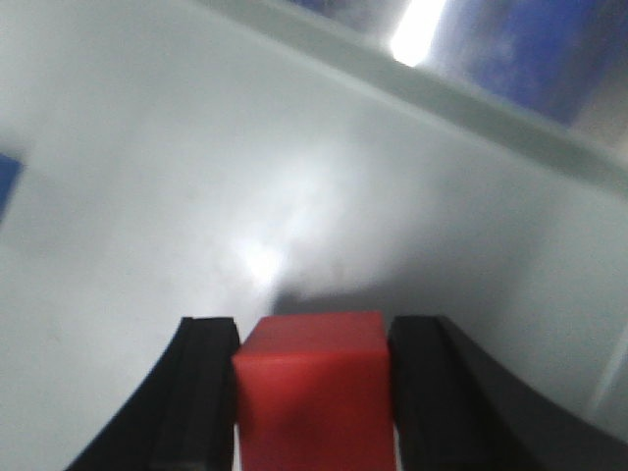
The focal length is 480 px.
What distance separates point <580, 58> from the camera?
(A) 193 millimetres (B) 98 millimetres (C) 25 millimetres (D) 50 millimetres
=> (A)
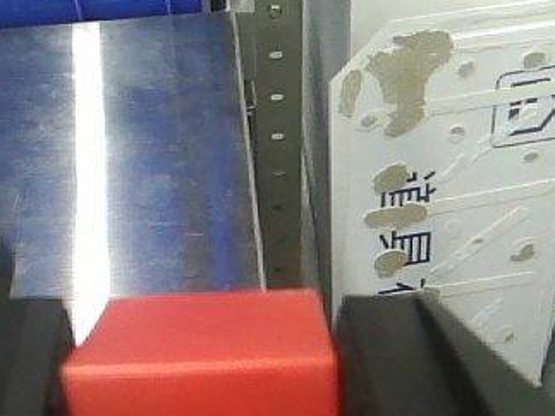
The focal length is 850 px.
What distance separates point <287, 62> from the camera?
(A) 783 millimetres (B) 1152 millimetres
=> (A)
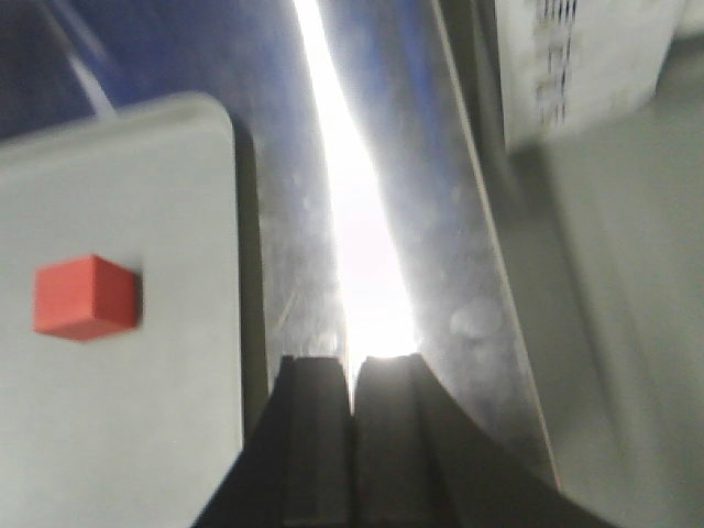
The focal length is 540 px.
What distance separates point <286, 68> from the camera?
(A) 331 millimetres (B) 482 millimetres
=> (A)
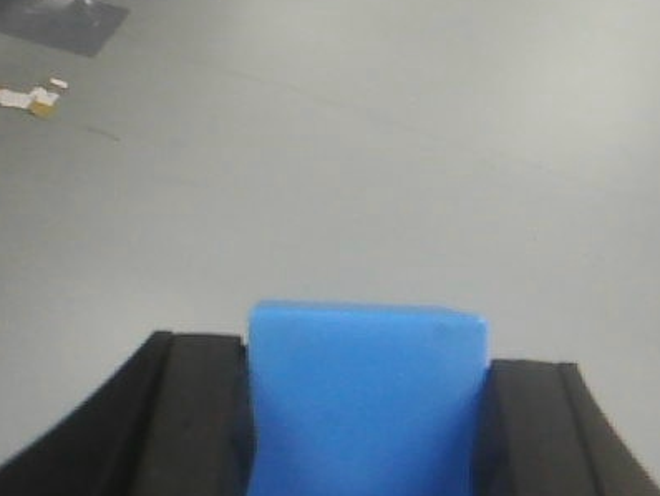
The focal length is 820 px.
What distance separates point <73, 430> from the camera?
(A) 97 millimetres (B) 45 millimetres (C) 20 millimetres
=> (A)
